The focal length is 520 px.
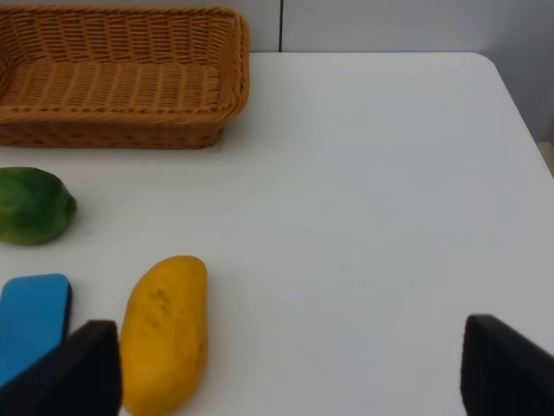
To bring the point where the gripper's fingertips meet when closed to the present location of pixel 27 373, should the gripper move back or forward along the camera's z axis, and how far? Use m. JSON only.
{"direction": "back", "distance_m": 0.027}

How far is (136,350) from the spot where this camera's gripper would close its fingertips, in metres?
0.25

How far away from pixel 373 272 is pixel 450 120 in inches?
9.19

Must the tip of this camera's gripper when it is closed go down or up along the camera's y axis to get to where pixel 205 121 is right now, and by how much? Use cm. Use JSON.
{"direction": "up", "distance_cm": 11.1}

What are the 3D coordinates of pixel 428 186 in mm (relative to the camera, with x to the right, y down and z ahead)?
(150, -24, 515)

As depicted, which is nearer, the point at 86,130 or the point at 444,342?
the point at 444,342

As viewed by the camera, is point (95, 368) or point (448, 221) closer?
point (95, 368)

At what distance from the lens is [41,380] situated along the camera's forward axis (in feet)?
0.29

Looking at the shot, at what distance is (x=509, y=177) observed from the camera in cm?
52.5

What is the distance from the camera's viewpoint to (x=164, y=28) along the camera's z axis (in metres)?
0.60

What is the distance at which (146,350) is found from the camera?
0.34 m

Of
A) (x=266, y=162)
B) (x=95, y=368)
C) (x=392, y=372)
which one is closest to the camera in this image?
(x=95, y=368)

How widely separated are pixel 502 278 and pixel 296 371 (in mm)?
195

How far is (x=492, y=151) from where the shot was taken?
1.808 ft

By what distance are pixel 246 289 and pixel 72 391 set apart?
0.34m

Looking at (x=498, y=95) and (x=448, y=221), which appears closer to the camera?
(x=448, y=221)

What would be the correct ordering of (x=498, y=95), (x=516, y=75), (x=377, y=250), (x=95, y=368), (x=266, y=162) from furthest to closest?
(x=516, y=75)
(x=498, y=95)
(x=266, y=162)
(x=377, y=250)
(x=95, y=368)

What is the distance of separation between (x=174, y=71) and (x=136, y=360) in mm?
375

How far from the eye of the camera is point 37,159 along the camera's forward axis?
1.730ft

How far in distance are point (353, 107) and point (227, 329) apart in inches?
12.12

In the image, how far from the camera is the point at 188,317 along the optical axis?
1.187ft

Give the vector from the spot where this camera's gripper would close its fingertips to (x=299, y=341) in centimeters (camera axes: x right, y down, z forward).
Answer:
(1.3, 7.0, 28.4)

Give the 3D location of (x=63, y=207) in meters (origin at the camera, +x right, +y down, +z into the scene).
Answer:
(-0.180, -0.003, 0.445)

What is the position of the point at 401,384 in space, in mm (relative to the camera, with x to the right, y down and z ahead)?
(91, 126, 383)

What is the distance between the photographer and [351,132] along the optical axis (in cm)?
56.7

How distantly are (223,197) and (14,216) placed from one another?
0.584ft

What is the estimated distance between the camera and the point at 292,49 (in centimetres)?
65.9
